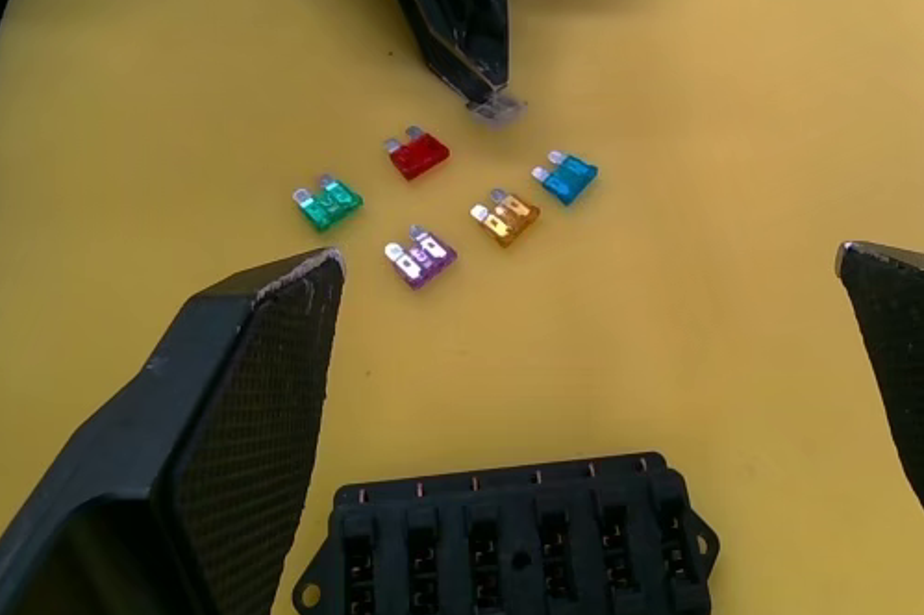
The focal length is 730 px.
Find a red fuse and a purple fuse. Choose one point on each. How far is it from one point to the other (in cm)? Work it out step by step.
Red fuse: pixel (423, 152), depth ≈ 25.9 cm
Purple fuse: pixel (419, 263), depth ≈ 23.8 cm
Gap across the image ≈ 3.8 cm
Depth gap = 25.9 - 23.8 = 2.1 cm
Total distance = √(gap across the image² + depth gap²) = √(3.8² + 2.1²) = 4.3 cm
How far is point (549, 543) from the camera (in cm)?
18.0
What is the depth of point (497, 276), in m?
0.24
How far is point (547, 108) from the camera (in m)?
0.28
